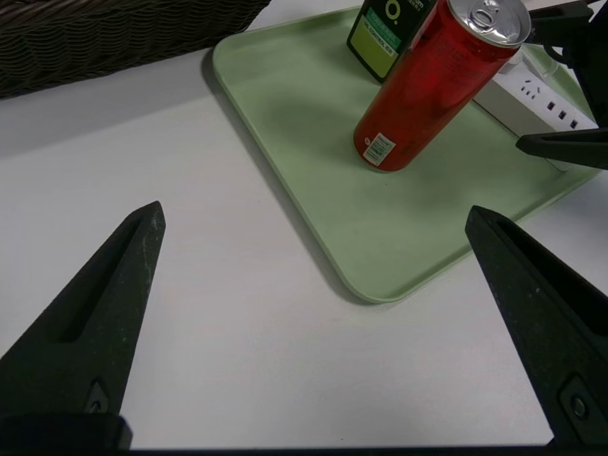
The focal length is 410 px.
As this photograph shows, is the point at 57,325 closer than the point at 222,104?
Yes

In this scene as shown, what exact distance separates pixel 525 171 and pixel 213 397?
0.351 m

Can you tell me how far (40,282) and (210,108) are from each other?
0.607ft

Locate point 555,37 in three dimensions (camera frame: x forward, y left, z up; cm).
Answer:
(30.6, -18.4, 14.0)

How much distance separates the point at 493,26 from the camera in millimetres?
236

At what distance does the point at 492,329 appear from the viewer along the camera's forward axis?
0.327 meters

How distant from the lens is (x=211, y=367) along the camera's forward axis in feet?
0.851

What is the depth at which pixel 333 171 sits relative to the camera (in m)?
0.345

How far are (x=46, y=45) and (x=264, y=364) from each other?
0.831 ft

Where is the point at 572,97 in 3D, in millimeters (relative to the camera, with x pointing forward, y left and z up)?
(473, -302, 148)

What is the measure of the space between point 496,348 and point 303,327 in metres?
0.154

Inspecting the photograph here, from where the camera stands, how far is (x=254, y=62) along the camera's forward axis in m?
0.370

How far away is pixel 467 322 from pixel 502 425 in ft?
0.245

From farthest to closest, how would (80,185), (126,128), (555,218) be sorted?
(555,218) → (126,128) → (80,185)

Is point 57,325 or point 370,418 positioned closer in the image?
point 57,325

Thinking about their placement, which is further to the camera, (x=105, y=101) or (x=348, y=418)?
(x=105, y=101)

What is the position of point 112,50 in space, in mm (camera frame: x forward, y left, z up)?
(301, 145, 134)

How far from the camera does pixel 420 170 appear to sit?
371mm

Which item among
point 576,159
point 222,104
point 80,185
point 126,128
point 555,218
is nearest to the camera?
point 576,159

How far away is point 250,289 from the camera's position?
0.287 meters

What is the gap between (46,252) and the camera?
260mm

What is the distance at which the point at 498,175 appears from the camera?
394 millimetres

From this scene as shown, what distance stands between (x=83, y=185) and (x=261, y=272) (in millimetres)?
142
